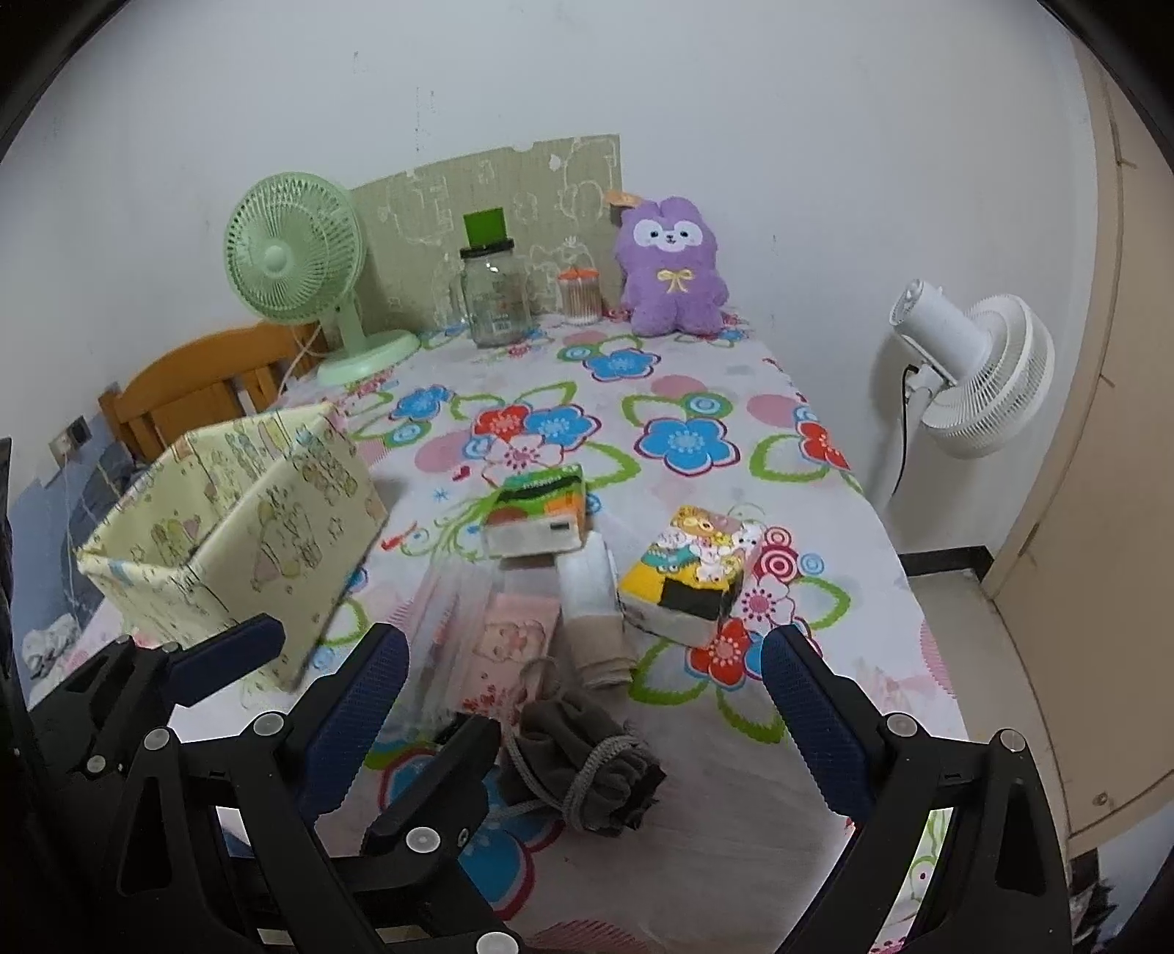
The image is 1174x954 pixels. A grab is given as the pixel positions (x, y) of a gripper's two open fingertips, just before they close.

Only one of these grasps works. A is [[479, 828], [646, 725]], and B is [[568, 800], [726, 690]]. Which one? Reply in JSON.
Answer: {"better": "A", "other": "finger_hits_object"}

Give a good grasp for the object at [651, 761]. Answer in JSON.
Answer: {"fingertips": [[474, 799], [667, 738]]}

